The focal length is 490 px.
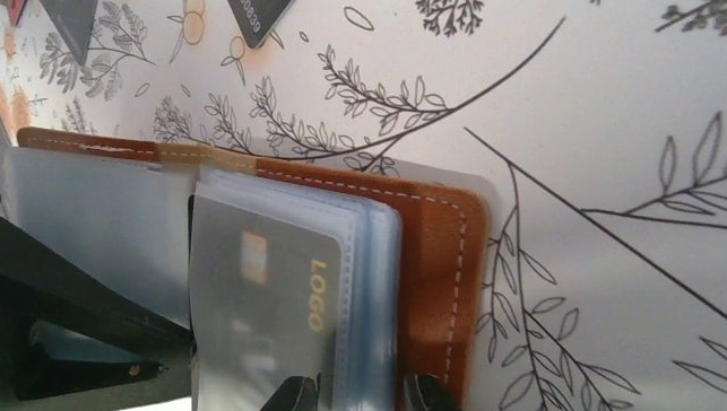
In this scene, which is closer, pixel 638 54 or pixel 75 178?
pixel 638 54

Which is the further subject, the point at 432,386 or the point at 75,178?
the point at 75,178

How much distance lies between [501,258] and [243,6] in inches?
3.49

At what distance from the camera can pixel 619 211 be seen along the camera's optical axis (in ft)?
0.235

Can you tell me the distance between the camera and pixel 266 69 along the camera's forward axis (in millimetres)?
120

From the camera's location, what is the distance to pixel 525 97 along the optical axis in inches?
3.12

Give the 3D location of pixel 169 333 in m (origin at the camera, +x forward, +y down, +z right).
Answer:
(0.134, 0.036, -0.055)

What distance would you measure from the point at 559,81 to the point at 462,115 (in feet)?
0.056

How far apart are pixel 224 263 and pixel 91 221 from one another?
0.194 feet

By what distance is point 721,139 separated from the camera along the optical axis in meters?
0.063

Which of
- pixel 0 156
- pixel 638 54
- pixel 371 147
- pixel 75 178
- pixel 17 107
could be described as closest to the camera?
pixel 638 54

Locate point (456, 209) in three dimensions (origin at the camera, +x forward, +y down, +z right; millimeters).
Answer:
(89, 1, 17)

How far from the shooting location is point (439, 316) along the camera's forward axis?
0.303 ft

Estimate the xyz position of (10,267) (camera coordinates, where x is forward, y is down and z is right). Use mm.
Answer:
(124, 16, -93)

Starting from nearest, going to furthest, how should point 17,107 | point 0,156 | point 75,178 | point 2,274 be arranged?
1. point 2,274
2. point 75,178
3. point 17,107
4. point 0,156

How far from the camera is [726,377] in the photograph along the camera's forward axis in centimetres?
6.5

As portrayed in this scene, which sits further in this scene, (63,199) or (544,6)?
(63,199)

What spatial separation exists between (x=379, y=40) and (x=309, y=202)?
0.117ft

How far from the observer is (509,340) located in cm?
8.5

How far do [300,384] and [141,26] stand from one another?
13.1cm

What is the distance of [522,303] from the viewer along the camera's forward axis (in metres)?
0.083

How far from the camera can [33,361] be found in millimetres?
141

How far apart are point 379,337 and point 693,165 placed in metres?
0.061
